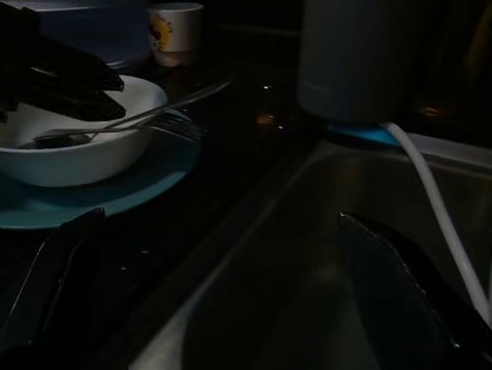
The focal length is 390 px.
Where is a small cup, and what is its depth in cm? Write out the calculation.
Position in the image: (173, 31)
Edge pixels: (150, 35), (201, 35)
Apparent size = 201 − 150 = 51 px
Physical size ≈ 7.5 cm
Depth = focal length × physical size / apparent size = 390 × 7.5 / 51 = 57.4 cm
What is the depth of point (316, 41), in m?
0.383
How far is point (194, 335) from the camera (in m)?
0.234
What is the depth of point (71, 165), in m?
0.260
